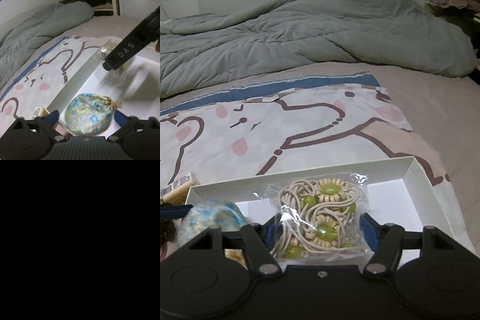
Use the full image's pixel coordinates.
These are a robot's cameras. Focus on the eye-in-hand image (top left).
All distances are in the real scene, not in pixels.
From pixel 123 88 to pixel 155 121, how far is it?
0.146m

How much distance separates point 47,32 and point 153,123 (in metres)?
0.731

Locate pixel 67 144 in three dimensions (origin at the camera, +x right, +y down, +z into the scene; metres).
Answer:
(-0.009, 0.043, 0.050)

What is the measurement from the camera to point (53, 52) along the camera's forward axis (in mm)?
410

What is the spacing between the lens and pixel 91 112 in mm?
151

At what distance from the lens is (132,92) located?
0.192 meters

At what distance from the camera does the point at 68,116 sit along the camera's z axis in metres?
0.160

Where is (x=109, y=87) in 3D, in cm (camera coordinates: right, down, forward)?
(7.1, 1.9, 21.6)

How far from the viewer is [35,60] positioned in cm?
44.5

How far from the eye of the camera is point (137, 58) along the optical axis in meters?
0.268

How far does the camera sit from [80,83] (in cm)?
23.1

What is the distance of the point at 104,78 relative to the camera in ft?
0.787

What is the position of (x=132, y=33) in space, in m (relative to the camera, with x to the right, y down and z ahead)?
(0.048, -0.045, 0.069)

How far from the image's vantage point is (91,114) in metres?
0.149

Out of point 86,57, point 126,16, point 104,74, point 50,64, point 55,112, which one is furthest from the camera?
point 126,16

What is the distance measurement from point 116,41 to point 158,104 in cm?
25.1

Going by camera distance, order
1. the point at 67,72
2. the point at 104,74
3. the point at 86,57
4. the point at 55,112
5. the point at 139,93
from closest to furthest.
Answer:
1. the point at 55,112
2. the point at 139,93
3. the point at 104,74
4. the point at 67,72
5. the point at 86,57

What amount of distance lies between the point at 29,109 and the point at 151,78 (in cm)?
36.2

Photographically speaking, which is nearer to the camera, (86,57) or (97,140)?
(97,140)

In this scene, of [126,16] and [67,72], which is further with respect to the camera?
[126,16]

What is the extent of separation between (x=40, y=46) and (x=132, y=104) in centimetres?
63.7

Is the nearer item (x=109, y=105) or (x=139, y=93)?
(x=109, y=105)
